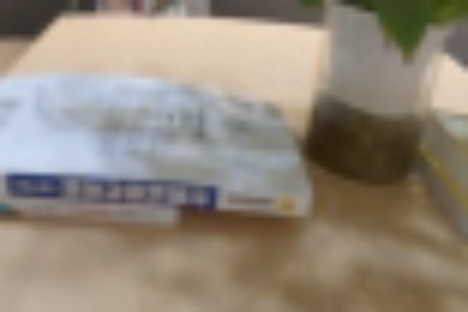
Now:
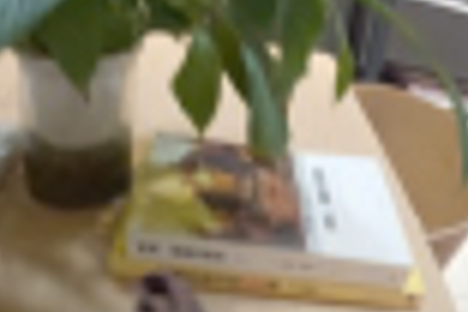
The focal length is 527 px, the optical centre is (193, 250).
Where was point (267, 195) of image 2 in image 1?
out of view
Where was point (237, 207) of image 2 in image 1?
out of view
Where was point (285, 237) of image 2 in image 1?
out of view
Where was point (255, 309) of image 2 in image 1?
out of view
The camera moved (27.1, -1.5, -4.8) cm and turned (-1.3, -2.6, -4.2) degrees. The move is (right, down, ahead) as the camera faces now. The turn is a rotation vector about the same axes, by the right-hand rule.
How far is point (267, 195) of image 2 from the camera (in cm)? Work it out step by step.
In image 1: out of view, so can't triangulate
Depth by eye ≈ 40.2 cm
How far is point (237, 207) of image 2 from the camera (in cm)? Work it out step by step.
In image 1: out of view, so can't triangulate
Depth by eye ≈ 38.7 cm
